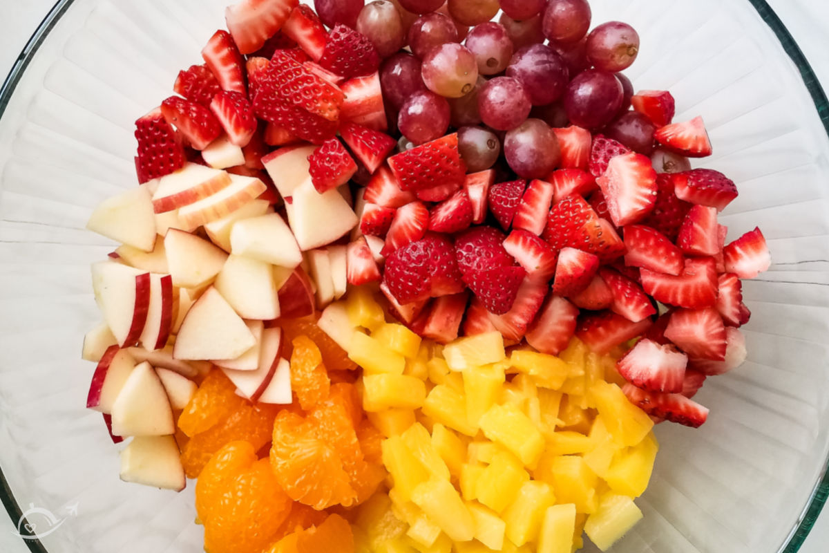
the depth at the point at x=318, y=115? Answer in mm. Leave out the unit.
215
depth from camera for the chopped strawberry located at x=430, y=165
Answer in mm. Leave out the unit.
215
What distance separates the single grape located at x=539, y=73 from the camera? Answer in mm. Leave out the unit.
217
